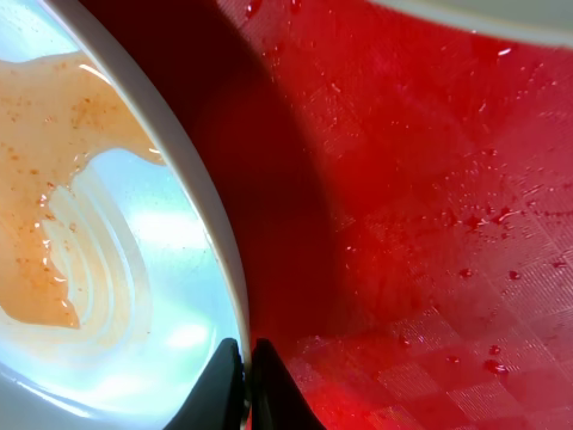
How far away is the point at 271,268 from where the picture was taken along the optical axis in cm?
9.5

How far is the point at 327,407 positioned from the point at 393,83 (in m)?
0.091

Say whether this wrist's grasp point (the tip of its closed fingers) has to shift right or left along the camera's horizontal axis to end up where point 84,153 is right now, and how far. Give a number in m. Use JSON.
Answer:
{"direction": "left", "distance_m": 0.036}

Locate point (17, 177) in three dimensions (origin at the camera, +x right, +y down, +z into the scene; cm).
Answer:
(-7.0, -1.0, 9.3)

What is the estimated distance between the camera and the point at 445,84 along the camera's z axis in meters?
0.067

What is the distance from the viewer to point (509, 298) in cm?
8.3

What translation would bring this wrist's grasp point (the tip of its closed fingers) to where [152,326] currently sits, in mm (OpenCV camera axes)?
(-28, -3, 12)

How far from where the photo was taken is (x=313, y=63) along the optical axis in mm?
70

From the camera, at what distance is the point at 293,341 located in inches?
4.13

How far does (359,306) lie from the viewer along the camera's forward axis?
0.093 metres

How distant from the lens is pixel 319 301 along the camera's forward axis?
0.096 m

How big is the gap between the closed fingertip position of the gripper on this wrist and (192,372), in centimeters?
2.6

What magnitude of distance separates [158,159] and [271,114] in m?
0.026

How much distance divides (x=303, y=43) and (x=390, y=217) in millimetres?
38

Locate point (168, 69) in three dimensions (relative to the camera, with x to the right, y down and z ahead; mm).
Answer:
(-24, -30, 76)

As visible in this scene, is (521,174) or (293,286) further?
(293,286)

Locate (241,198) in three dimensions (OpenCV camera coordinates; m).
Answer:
(-0.010, -0.004, 0.087)

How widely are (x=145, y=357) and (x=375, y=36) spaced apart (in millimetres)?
105

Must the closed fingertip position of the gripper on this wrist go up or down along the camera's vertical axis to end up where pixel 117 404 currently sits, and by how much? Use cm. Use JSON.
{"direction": "down", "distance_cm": 3.2}

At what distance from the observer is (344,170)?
0.078 metres

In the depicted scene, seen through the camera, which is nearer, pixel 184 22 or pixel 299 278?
pixel 184 22

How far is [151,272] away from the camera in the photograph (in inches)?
3.81

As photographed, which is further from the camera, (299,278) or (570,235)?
(299,278)

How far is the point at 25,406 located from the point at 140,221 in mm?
106
